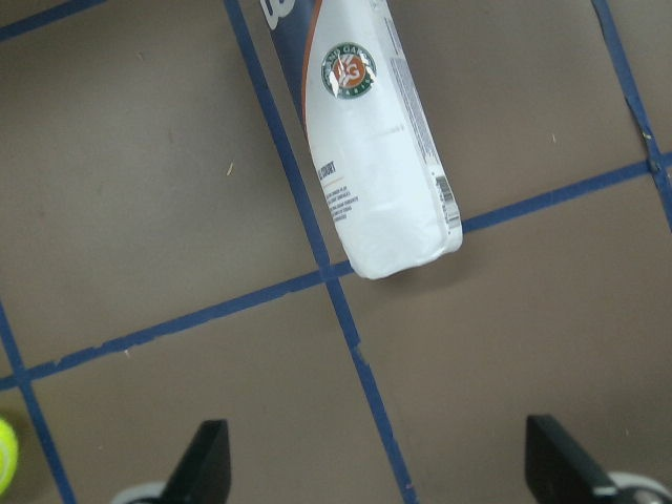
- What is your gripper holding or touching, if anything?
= Nothing
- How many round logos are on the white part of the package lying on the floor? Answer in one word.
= One
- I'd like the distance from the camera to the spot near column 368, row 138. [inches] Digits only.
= 11.7
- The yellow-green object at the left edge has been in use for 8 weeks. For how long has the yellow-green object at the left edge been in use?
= It has been in use for 8 weeks.
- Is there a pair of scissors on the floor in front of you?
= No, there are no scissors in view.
